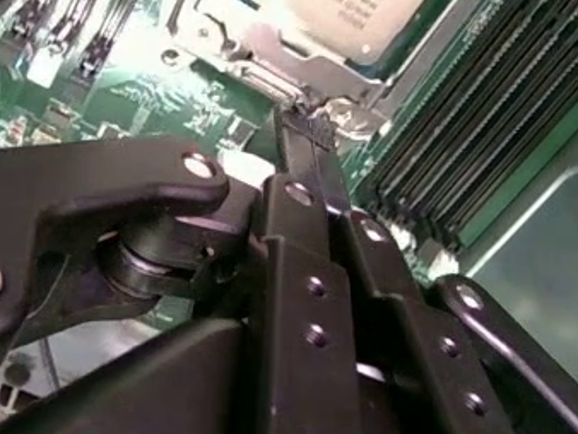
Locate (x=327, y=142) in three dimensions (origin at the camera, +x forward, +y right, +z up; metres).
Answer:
(0.157, 0.009, 0.017)

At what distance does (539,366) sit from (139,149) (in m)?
0.074

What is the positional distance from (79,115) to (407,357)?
5.63 inches

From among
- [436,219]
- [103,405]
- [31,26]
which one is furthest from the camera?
[436,219]

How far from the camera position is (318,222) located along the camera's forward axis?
0.119 m

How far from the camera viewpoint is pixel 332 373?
0.080 m

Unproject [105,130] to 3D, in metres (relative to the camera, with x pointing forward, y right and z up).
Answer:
(0.205, -0.057, 0.027)

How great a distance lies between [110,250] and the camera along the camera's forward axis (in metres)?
0.109

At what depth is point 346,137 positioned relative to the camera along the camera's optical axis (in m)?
0.208

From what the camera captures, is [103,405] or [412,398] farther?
[412,398]

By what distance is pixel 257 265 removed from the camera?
10.2cm

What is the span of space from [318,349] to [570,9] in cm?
15.0

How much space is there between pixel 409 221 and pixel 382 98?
40 mm

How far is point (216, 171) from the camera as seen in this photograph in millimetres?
116

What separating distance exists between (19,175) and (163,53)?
11.2cm

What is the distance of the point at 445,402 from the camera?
85 millimetres

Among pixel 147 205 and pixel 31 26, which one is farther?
pixel 31 26

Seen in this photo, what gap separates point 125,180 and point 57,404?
4.1 centimetres

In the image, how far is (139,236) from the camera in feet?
0.353

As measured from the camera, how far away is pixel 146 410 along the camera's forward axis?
0.070 meters

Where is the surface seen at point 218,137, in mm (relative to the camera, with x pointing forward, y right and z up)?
(209, -22, 25)

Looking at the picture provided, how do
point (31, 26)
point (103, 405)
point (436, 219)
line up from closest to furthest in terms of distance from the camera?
point (103, 405), point (31, 26), point (436, 219)

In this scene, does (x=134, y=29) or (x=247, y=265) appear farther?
(x=134, y=29)
